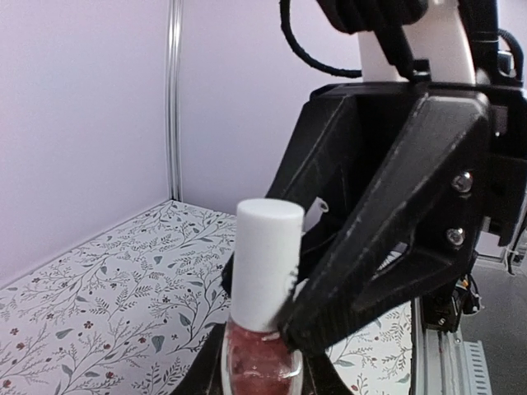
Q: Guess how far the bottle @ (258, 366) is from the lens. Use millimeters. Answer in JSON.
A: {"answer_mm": 60}
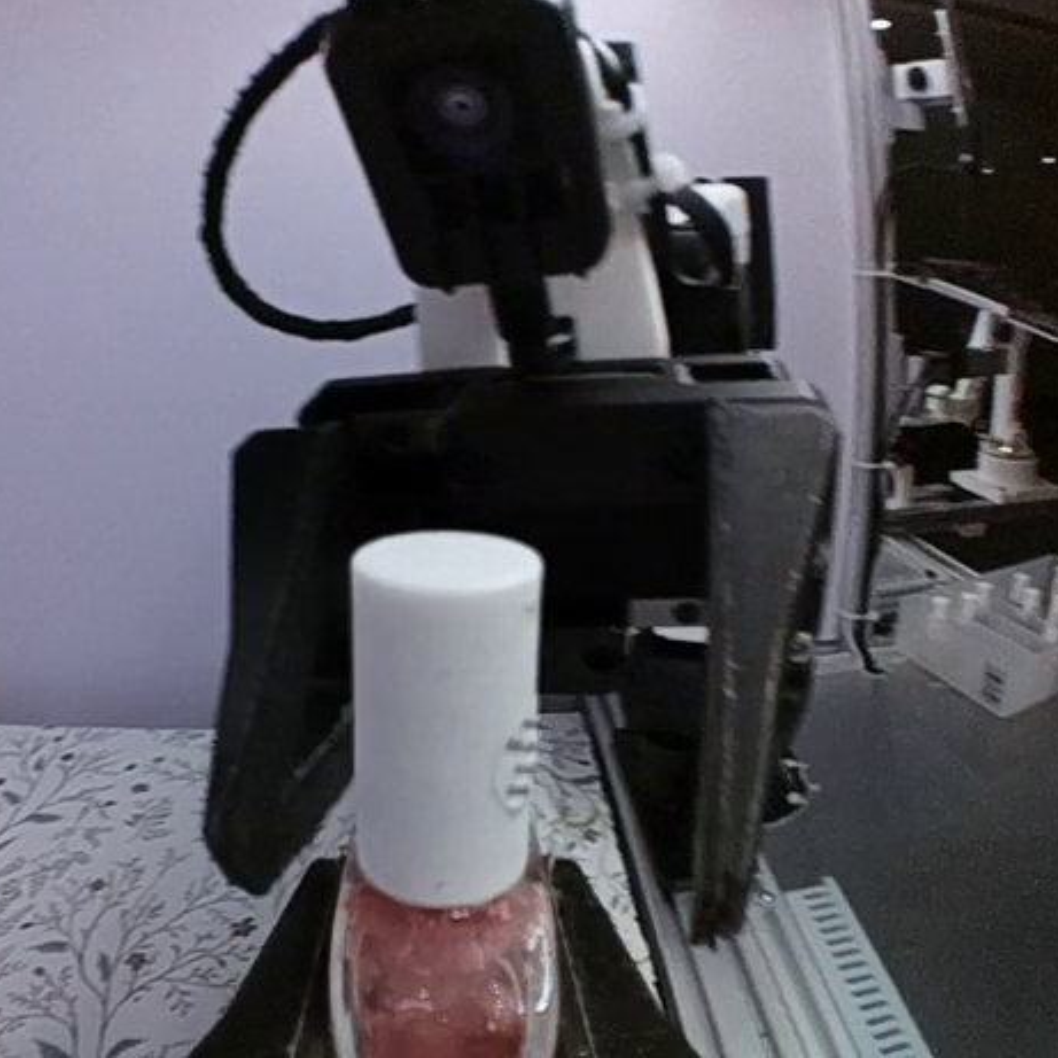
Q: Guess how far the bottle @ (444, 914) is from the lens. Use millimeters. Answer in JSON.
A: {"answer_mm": 62}
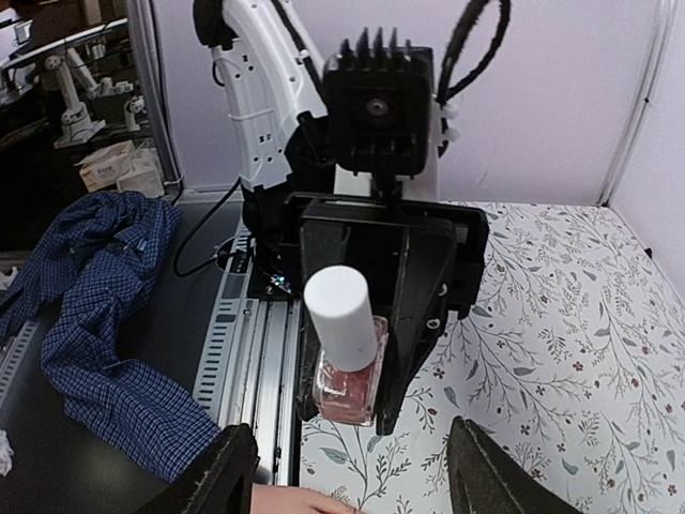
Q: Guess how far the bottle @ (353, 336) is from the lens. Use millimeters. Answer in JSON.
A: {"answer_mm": 90}
